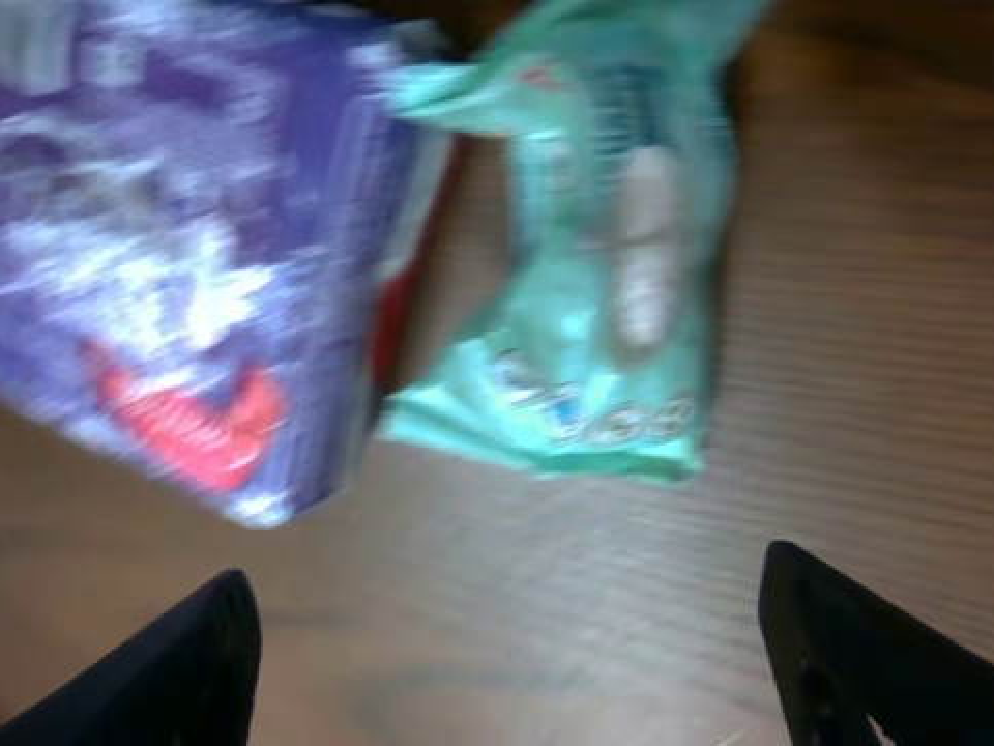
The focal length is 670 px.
**Question:** Suppose the image were accidentally flipped top-to-bottom. On which side of centre would the packet at pixel x=179, y=179 then be, left or right?
**Answer:** left

**Question:** Scrolling through this picture from its lower end, which of the packet at pixel x=179, y=179 or the green wipes pack at pixel x=566, y=390 do you come across first?
**Answer:** the green wipes pack

